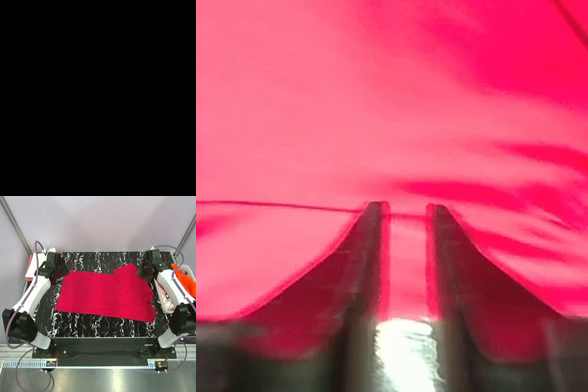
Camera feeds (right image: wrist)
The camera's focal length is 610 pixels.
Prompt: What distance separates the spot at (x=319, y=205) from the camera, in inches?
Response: 9.6 inches

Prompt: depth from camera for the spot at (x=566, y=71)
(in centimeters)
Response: 18.9 centimeters

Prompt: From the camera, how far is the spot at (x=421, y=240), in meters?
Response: 0.245 meters

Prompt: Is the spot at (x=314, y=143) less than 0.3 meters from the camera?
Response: yes

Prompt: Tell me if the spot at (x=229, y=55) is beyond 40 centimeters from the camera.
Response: no

